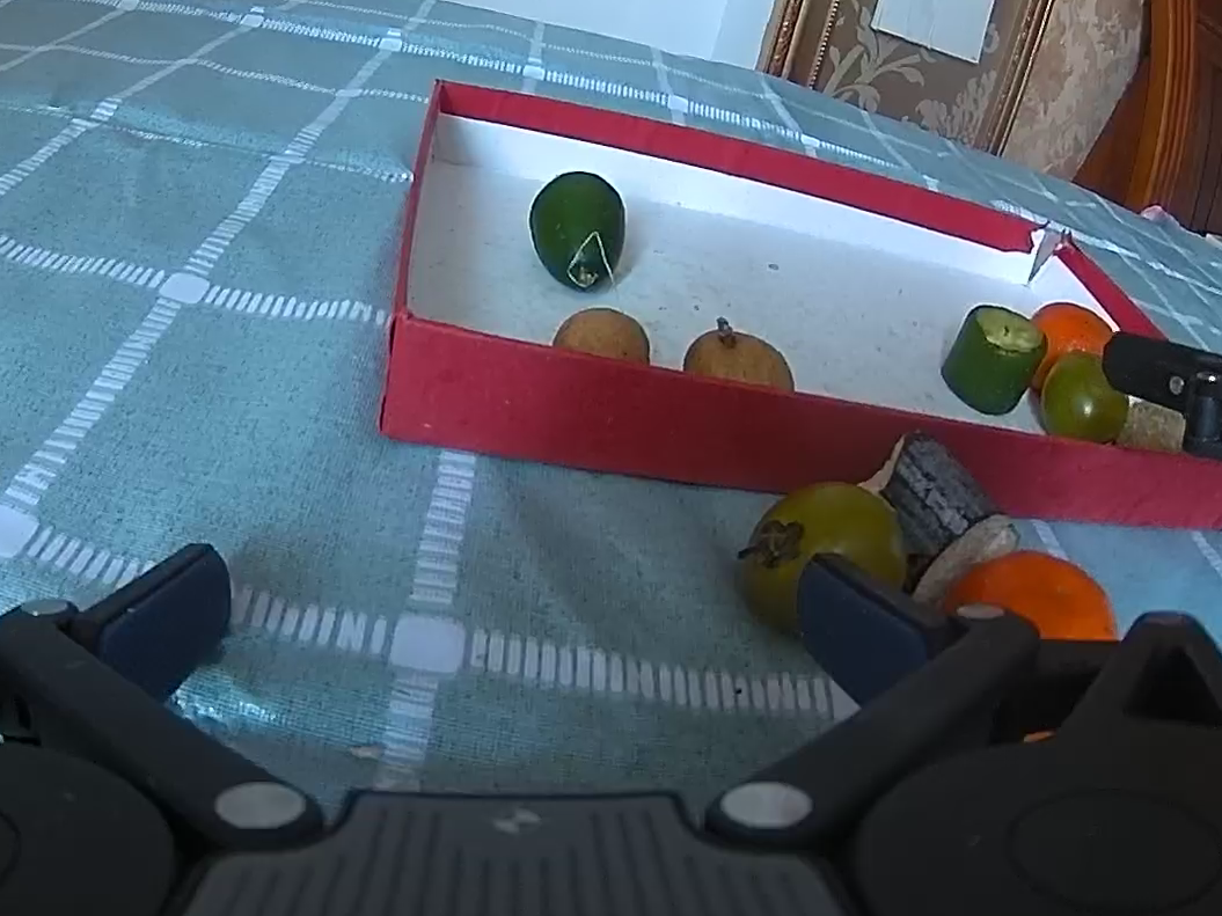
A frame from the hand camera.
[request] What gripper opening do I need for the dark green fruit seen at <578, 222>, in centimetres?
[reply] Just about 3.0 centimetres.
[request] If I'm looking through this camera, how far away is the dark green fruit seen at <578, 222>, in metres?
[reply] Looks like 0.262 metres.
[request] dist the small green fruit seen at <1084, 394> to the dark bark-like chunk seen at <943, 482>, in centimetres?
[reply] It comes to 12.5 centimetres.
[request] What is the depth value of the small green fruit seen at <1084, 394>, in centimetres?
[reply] 25.0 centimetres from the camera.
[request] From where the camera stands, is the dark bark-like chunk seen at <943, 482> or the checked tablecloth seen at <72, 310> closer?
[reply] The dark bark-like chunk sits closer.
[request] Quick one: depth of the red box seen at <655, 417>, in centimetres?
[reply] I'd estimate 19.1 centimetres.
